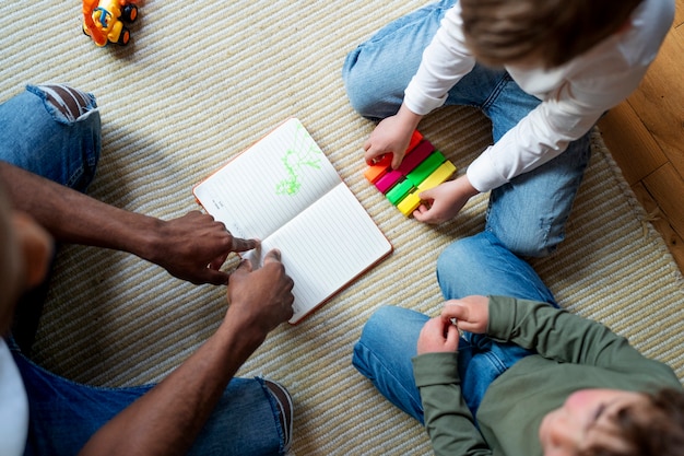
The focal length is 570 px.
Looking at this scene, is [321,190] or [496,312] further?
[321,190]

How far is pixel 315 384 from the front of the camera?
96 centimetres

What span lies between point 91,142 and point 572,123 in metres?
0.73

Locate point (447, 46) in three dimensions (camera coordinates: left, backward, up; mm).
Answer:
(-146, -782, 251)

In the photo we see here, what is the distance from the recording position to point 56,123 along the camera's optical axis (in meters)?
0.85

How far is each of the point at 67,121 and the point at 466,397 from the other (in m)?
0.73

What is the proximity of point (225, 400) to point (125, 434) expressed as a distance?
0.55ft

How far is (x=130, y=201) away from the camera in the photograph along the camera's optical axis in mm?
979

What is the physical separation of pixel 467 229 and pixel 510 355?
0.25 m

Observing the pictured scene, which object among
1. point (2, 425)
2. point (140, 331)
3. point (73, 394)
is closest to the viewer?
point (2, 425)

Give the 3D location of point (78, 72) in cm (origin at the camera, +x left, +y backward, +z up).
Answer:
(46, -100, 27)

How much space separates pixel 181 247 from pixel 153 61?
393 millimetres

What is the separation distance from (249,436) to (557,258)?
0.59 m

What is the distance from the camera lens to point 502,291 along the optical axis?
2.84ft

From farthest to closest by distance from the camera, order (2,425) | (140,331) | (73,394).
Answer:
(140,331) > (73,394) > (2,425)

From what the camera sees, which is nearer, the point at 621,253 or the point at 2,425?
the point at 2,425

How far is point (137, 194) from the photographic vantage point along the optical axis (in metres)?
0.98

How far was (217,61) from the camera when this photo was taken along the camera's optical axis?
1002mm

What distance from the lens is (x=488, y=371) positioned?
823 millimetres

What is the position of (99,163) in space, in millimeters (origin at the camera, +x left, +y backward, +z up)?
(422, -988, 112)

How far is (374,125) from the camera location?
100 centimetres

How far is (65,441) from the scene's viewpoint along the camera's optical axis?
2.46 feet

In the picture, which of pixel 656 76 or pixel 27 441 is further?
pixel 656 76
